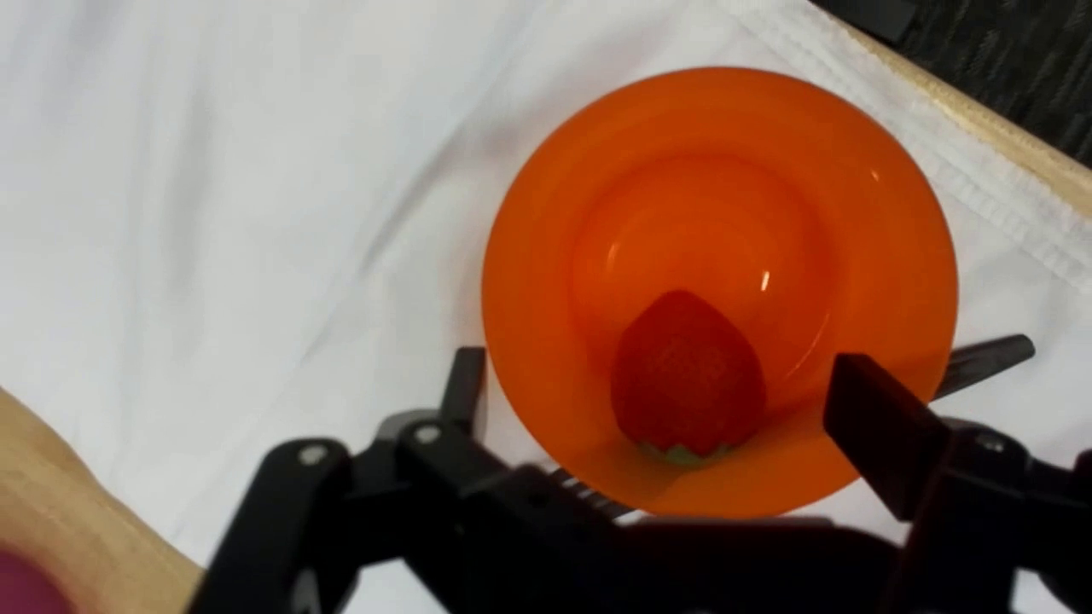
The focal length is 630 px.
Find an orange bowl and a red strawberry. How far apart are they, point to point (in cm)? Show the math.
Orange bowl: at (722, 188), depth ≈ 18.6 cm
Red strawberry: at (688, 386), depth ≈ 17.4 cm
Offset in the image plane ≈ 5.9 cm
Depth offset = 18.6 - 17.4 = 1.2 cm
Distance = √(offset in the image plane² + depth offset²) = √(5.9² + 1.2²) = 6.0 cm
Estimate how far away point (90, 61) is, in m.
0.241
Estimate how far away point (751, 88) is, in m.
0.166
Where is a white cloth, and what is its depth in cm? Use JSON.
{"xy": [267, 150], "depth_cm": 23.2}
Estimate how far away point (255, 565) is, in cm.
8.1
